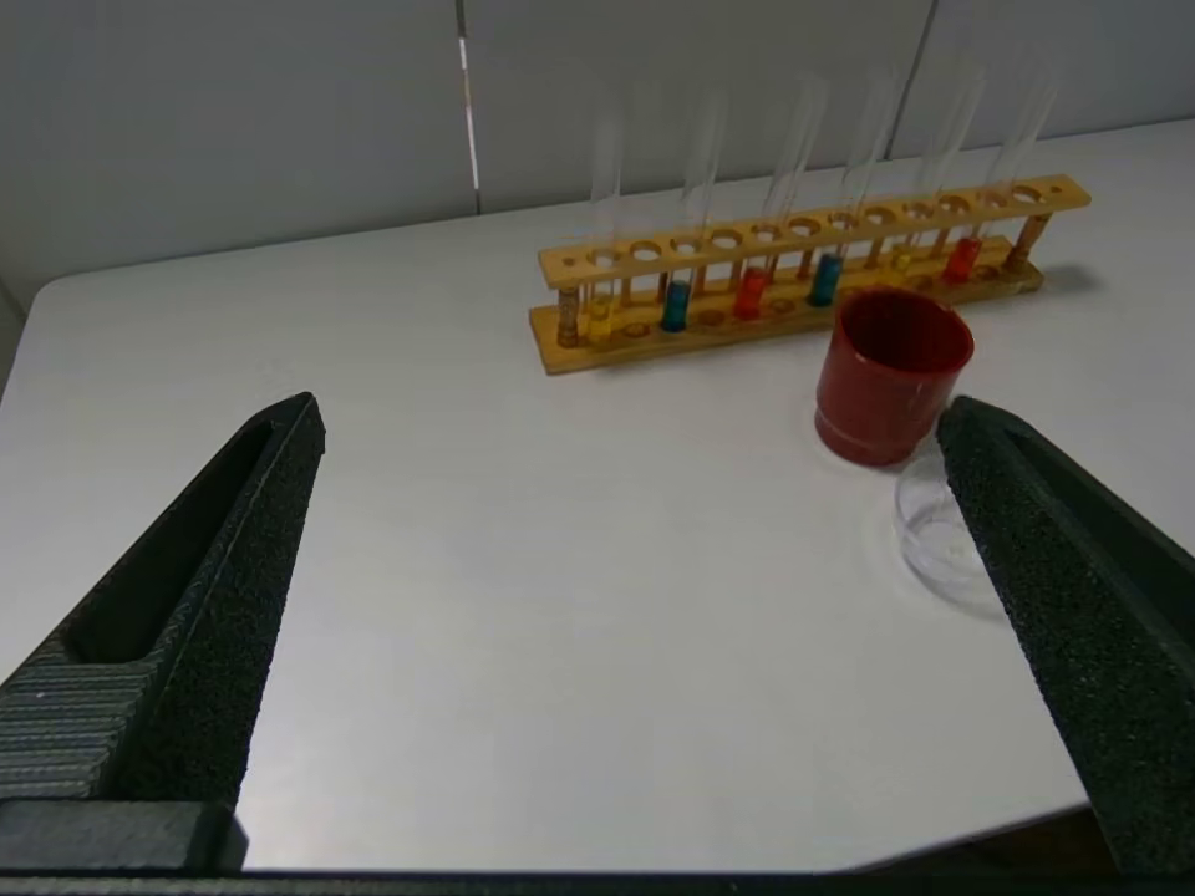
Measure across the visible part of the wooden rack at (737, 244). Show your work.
Real size ≈ 40.1 cm
Opposite edges: (529, 315), (1040, 236)
Size in the image = √((1040 - 529)² + (315 - 236)²) = 517 px
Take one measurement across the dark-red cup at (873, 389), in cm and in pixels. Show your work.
Real size ≈ 11.2 cm
Opposite edges: (839, 455), (923, 297)
Size in the image = √((923 - 839)² + (455 - 297)²) = 179 px
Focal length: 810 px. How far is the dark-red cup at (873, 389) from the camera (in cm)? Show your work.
Distance = focal length · real size / size in the image = 810 · 11.2 / 179 = 50.7 cm
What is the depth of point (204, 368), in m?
0.59
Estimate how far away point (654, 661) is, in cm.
43.4
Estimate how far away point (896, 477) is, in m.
0.52
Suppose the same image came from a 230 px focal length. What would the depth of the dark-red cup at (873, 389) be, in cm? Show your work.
Distance = focal length · real size / size in the image = 230 · 11.2 / 179 = 14.4 cm
